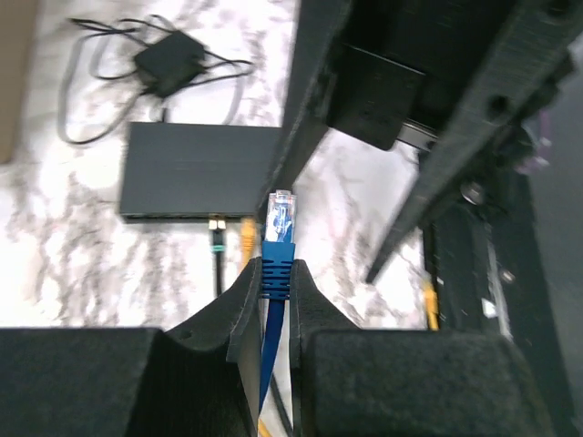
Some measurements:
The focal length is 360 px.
> What's the straight distance from the spot at 155,415 over to the spot at 393,158?
[a] 9.4 inches
[b] 16.1 inches
b
> The spot at 416,289 — depth?
[a] 5.1 inches
[b] 8.4 inches
[c] 22.7 inches
[d] 13.8 inches
d
> In this picture, how far from the camera is the spot at 155,415?
[a] 0.6 inches
[b] 1.4 inches
b
> how about the spot at 534,282, is it farther than 7.5 inches from the camera
[a] No
[b] Yes
b
